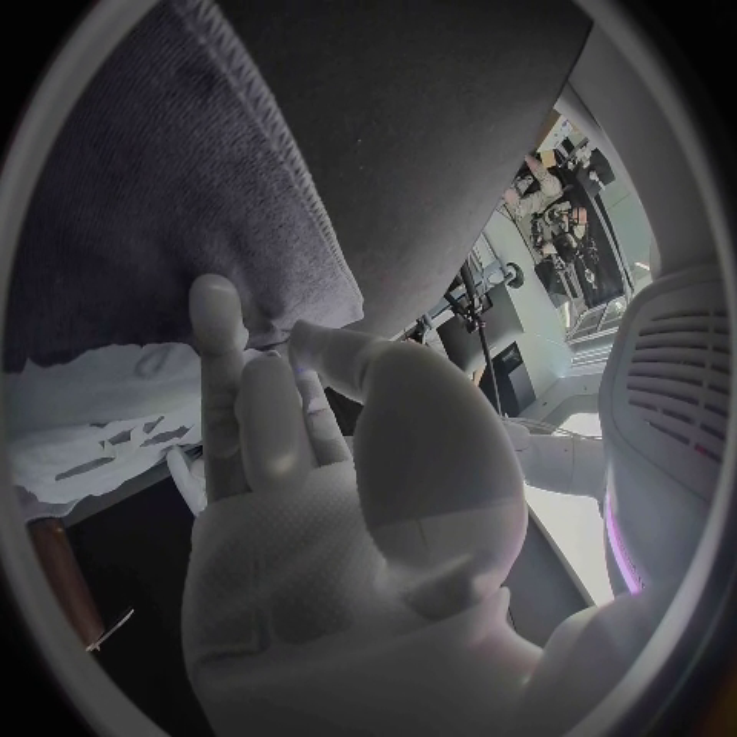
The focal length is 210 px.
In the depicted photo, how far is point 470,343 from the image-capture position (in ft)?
3.694

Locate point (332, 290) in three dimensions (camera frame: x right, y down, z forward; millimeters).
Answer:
(-20, -42, 136)

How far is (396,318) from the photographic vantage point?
0.375 metres

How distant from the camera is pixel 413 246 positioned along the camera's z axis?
0.513ft

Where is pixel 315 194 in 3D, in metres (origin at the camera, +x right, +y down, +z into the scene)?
(-0.017, -0.050, 0.063)

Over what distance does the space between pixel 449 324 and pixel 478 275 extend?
29.6 cm

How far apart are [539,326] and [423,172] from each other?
2.605 meters

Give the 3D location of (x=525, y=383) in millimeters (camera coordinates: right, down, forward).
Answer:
(1844, 140, 1902)

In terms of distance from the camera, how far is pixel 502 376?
2.014 metres

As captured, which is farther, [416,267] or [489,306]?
[489,306]

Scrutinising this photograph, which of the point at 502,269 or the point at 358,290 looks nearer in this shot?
the point at 358,290

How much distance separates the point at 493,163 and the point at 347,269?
11.6 centimetres

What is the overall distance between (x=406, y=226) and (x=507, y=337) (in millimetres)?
1226

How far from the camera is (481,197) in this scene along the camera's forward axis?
0.131 metres

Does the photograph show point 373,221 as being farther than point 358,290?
No

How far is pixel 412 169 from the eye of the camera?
7.8 cm

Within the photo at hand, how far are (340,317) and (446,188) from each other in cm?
12.2

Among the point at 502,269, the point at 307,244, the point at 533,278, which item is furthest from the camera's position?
the point at 533,278

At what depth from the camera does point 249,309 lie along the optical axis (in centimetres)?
9.6

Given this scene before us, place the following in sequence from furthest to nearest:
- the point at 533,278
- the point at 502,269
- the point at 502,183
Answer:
the point at 533,278, the point at 502,269, the point at 502,183

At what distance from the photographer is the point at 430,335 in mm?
1244

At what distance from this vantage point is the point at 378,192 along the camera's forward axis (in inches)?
3.31
